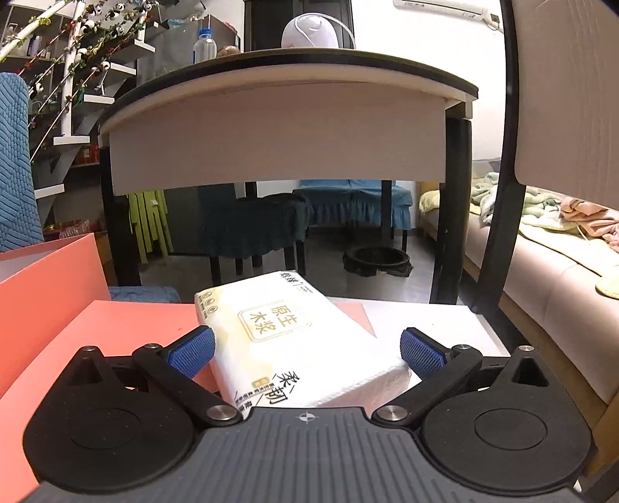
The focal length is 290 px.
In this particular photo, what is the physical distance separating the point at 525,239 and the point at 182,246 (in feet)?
6.144

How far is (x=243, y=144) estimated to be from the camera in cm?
43.6

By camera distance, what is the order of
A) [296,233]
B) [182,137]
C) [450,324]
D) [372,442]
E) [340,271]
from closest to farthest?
[372,442] → [450,324] → [182,137] → [296,233] → [340,271]

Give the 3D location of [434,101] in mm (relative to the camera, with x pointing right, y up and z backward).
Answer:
(207, 255, -384)

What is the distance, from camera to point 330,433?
5.4cm

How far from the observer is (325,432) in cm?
5.4

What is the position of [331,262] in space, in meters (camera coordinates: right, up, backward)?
(0.144, -0.010, -1.640)

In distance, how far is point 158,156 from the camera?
0.467 meters

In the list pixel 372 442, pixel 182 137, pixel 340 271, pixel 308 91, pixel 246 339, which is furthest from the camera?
pixel 340 271

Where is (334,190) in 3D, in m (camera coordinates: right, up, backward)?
(0.167, 0.417, -1.709)

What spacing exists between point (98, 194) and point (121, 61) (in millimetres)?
1147

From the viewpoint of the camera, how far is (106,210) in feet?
1.792

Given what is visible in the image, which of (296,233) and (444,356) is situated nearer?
(444,356)

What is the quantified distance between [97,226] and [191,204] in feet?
3.361

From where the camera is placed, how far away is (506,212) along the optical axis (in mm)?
293

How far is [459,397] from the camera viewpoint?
6.2 cm

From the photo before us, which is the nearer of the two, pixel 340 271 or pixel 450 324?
pixel 450 324

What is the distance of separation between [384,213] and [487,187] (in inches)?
22.55

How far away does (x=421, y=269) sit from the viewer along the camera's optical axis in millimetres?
1442

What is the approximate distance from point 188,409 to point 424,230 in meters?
1.949

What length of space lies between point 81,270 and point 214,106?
32.0 centimetres

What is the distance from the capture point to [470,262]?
3.651 feet

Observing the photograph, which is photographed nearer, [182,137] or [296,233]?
[182,137]
